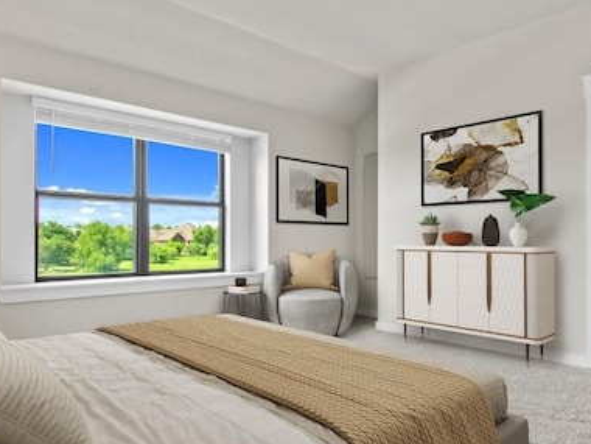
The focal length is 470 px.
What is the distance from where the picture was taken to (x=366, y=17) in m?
3.80

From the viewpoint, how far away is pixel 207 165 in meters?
5.17

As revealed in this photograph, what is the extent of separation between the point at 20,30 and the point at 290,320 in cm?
314

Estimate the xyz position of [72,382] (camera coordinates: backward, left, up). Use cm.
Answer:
(-157, 72, -53)

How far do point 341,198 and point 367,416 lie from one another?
474 centimetres

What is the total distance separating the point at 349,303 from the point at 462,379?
316 cm

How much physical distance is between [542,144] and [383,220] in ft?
5.69

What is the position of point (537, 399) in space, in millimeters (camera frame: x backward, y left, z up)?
(-2721, -1480, -1084)

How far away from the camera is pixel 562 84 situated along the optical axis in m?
3.63

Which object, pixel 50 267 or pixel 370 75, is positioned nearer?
pixel 50 267

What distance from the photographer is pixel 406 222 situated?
473 centimetres

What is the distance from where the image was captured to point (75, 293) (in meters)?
3.91

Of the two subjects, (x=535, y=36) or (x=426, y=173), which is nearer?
(x=535, y=36)

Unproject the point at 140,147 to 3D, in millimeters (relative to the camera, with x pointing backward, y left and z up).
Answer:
(-4681, 1473, 709)

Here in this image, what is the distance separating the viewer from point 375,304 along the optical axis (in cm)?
578

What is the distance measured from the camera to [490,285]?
3.68 m

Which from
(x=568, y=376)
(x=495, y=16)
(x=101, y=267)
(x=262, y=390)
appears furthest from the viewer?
(x=101, y=267)

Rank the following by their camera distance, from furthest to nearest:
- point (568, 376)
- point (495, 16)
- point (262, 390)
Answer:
point (495, 16) > point (568, 376) > point (262, 390)

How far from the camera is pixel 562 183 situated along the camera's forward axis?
3.61 meters

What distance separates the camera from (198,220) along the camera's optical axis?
508 cm

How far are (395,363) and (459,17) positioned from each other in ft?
10.3

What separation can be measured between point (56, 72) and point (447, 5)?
10.0 ft

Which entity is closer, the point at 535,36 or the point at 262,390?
the point at 262,390
